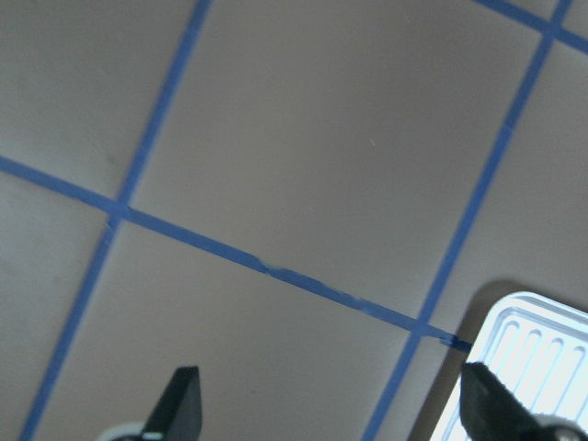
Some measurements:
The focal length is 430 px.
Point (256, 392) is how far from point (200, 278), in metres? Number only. 0.097
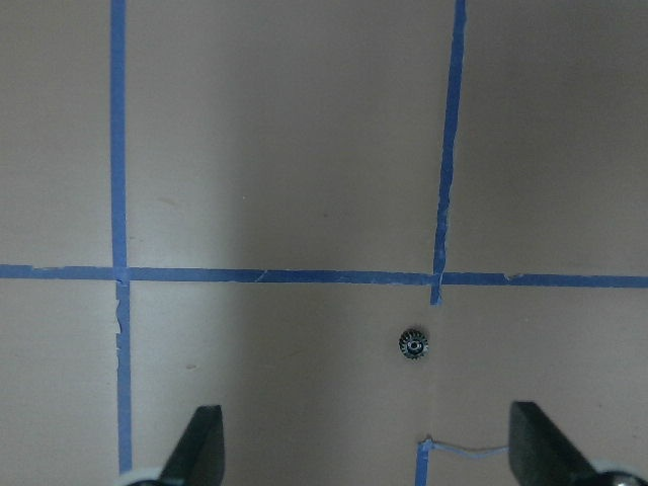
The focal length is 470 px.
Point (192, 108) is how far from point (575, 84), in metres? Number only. 0.292
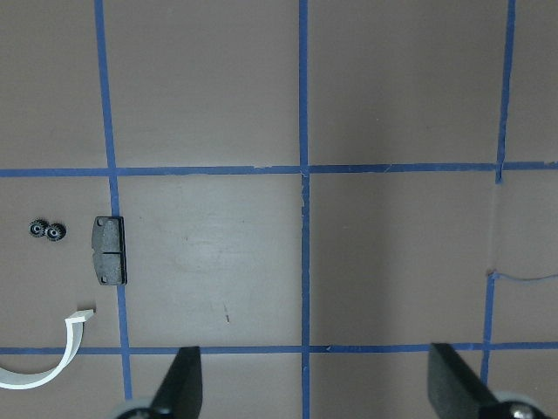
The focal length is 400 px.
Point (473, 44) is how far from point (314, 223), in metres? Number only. 0.286
